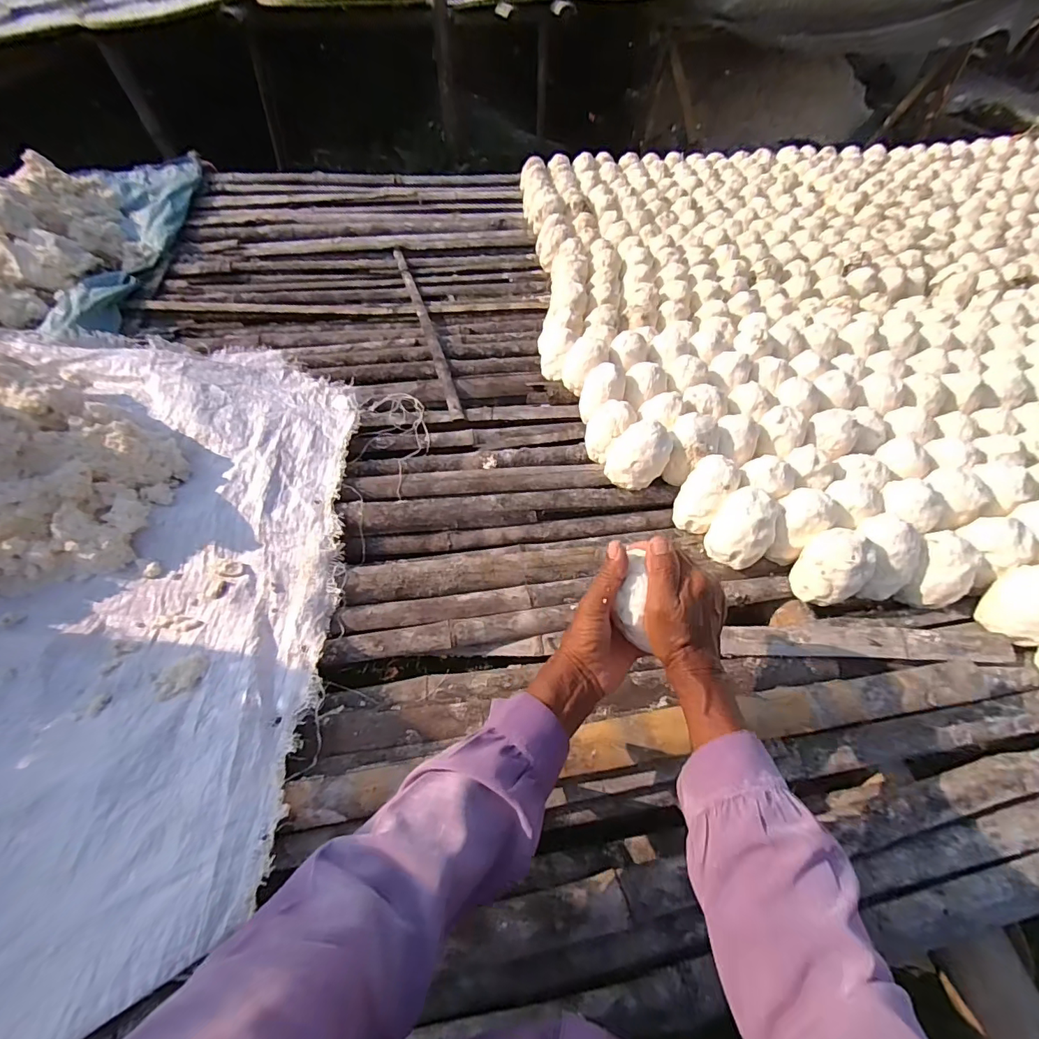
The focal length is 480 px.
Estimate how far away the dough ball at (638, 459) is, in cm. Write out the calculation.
Edges: (610, 481), (666, 429)
Physical size: about 12.2 cm
Apparent size = sqrt((666 - 610)^2 + (481 - 429)^2) = 76 px
Depth = focal length * physical size / apparent size = 480 * 12.2 / 76 = 77.1 cm
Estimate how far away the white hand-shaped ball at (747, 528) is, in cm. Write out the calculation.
Edges: (764, 491), (721, 565)
Physical size: about 12.4 cm
Apparent size = sqrt((764 - 721)^2 + (565 - 491)^2) = 86 px
Depth = focal length * physical size / apparent size = 480 * 12.4 / 86 = 69.2 cm
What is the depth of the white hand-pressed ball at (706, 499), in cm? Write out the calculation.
Edges: (730, 459), (679, 530)
Physical size: about 13.2 cm
Apparent size = sqrt((730 - 679)^2 + (530 - 459)^2) = 87 px
Depth = focal length * physical size / apparent size = 480 * 13.2 / 87 = 72.8 cm
